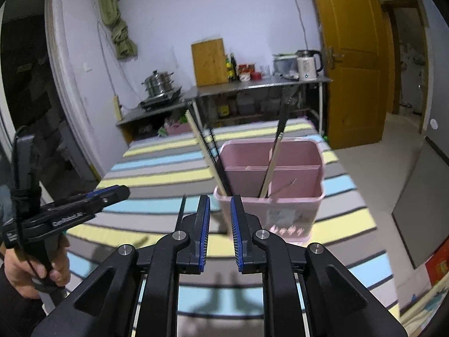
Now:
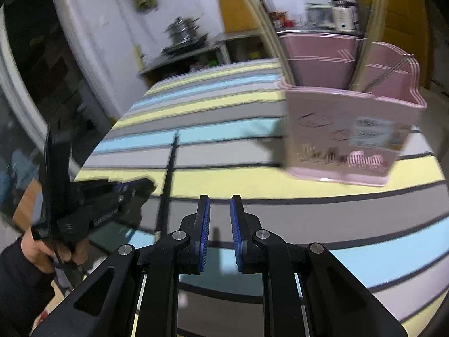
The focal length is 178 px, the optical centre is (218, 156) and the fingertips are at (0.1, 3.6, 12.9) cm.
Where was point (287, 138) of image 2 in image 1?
[225, 221]
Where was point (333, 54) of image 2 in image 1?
[259, 159]
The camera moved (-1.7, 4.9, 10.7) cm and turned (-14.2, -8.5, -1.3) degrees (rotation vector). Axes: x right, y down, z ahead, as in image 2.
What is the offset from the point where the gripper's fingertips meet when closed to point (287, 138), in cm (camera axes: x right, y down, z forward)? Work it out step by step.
In image 1: (225, 221)
Lens distortion: too large to triangulate
Depth by eye ≈ 16.3 cm
Right of the camera ≈ 6.7 cm
Down from the camera ≈ -1.8 cm
Offset = (right, down, depth) − fingertips = (6.7, -1.8, 16.3) − (0.1, 3.6, 12.9) = (6.6, -5.4, 3.4) cm
Between the fingers? no
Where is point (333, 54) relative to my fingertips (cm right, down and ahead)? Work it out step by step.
In image 1: (259, 159)
Lens distortion: too large to triangulate
Depth by eye ≈ 14.4 cm
Right of the camera ≈ 13.0 cm
Down from the camera ≈ -11.6 cm
Offset = (right, down, depth) − fingertips = (13.0, -11.6, 14.4) − (0.1, 3.6, 12.9) = (12.9, -15.2, 1.5) cm
Between the fingers? no
